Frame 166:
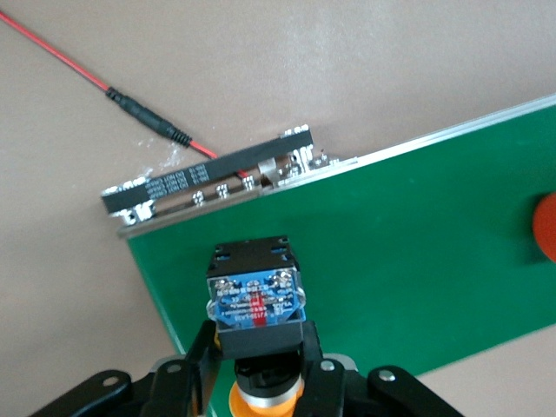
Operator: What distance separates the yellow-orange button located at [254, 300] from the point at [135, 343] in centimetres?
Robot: 18.7 cm.
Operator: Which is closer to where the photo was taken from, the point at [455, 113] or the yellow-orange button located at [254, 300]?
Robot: The yellow-orange button located at [254, 300].
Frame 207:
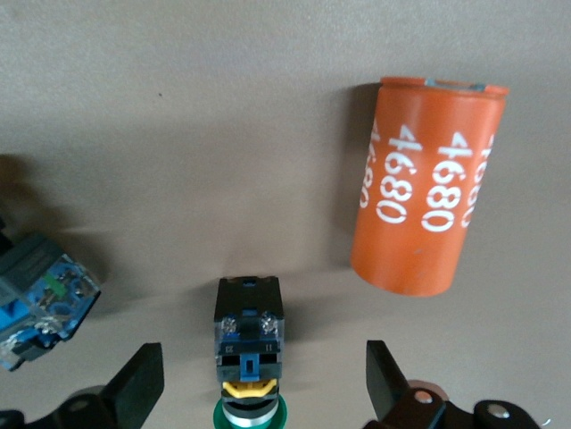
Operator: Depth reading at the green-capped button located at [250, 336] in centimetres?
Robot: 14.7 cm.
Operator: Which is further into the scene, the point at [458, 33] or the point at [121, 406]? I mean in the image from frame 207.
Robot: The point at [458, 33].
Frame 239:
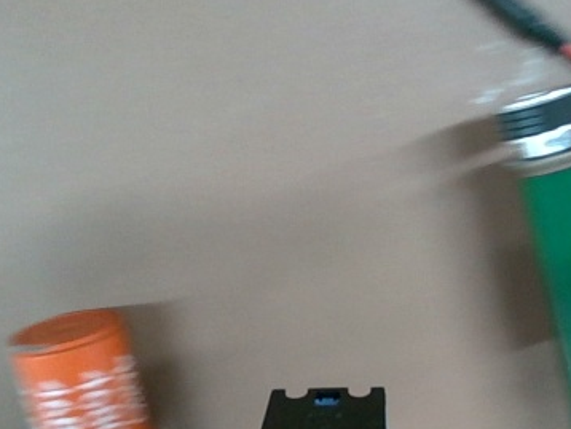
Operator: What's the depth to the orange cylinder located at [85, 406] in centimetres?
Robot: 27.6 cm.
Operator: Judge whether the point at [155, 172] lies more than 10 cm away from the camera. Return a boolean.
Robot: True
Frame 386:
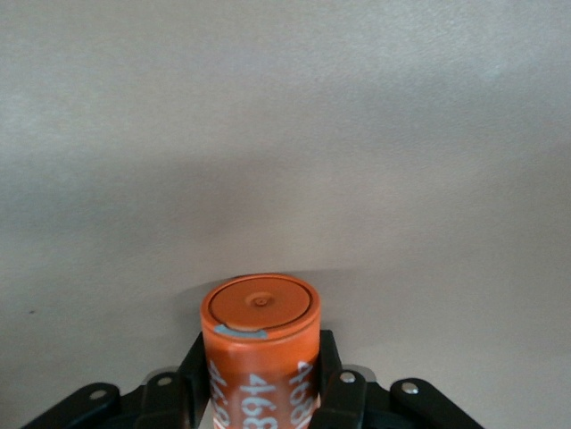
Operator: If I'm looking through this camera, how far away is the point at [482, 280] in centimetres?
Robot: 16.8 cm.
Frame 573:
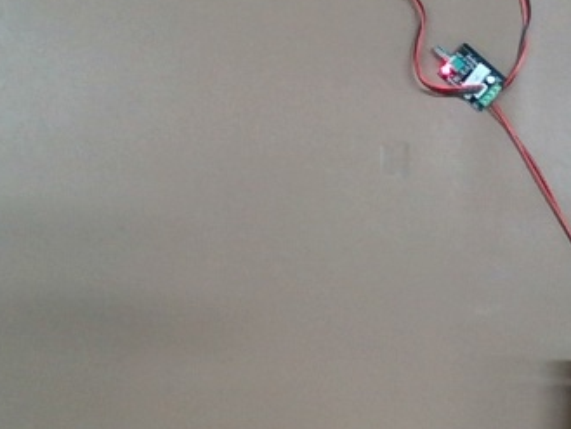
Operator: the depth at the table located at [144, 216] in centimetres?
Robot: 58.1 cm.
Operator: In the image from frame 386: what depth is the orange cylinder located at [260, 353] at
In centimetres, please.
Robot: 11.5 cm.
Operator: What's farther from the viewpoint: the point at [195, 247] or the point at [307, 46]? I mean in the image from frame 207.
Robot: The point at [195, 247].
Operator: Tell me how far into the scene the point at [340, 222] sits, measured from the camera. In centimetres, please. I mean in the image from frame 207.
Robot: 16.7 cm.
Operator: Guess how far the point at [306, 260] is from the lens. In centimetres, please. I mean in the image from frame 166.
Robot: 19.2 cm.
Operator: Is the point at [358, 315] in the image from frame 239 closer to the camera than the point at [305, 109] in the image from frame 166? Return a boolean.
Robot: False
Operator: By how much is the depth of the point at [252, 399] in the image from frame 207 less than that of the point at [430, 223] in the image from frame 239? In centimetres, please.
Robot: 13.1 cm.
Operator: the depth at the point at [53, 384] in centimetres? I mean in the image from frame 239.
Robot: 27.2 cm.
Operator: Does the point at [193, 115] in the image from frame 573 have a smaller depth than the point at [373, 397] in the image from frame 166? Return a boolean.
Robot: False
